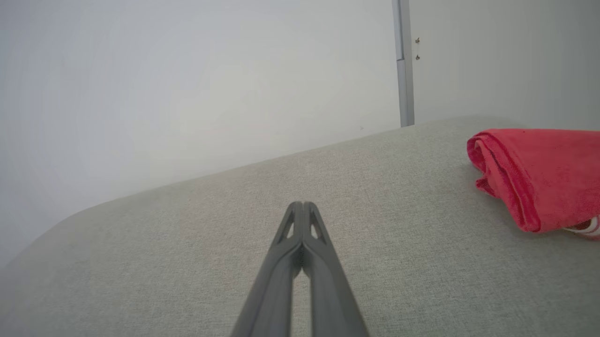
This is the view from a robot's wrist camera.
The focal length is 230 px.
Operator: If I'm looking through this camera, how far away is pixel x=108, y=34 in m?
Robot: 0.502
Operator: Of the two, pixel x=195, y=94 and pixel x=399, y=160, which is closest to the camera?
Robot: pixel x=399, y=160
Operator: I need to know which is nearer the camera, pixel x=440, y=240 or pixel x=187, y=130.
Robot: pixel x=440, y=240
